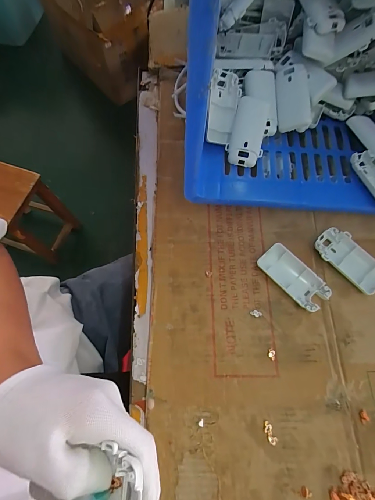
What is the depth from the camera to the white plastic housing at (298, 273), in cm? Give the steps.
Edges: (262, 255), (320, 308)
True span across the view ~ 10.5 cm
Apparent span = sqrt((320 - 262)**2 + (308 - 255)**2) = 79 px
Focal length ~ 270 px
Depth = focal length * true span / apparent span = 270 * 10.5 / 79 = 35.9 cm
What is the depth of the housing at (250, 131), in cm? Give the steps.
Edges: (255, 97), (240, 166)
True span across the view ~ 10.1 cm
Apparent span = sqrt((255 - 240)**2 + (166 - 97)**2) = 71 px
Depth = focal length * true span / apparent span = 270 * 10.1 / 71 = 38.4 cm
